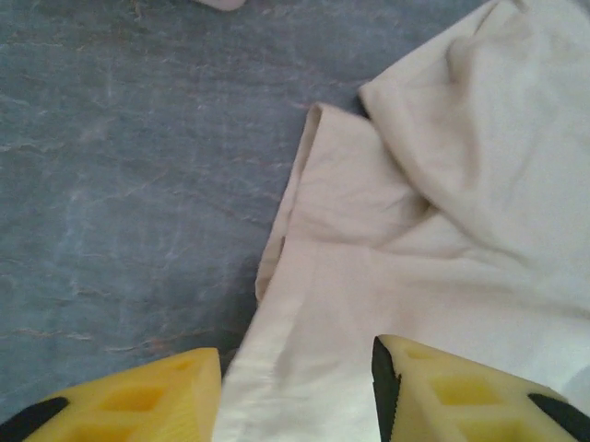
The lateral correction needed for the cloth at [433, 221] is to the right.
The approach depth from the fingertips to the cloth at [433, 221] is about 186 millimetres.
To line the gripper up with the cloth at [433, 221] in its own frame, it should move 107 millimetres to the right and 50 millimetres down.
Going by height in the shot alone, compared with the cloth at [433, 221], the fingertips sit lower.
